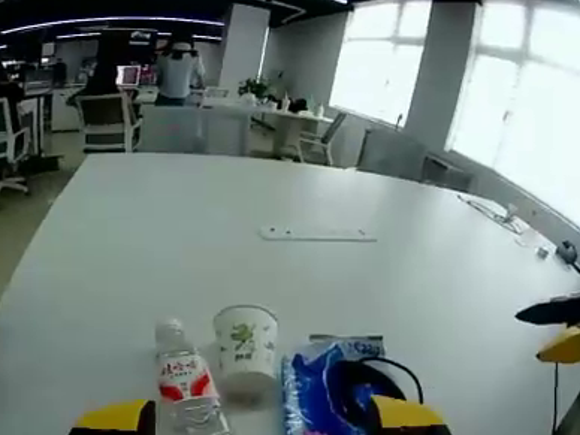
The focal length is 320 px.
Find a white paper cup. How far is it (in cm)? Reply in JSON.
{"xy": [245, 328], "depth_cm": 31.4}
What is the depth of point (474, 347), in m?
0.429
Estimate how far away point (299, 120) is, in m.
3.552
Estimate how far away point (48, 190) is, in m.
2.370
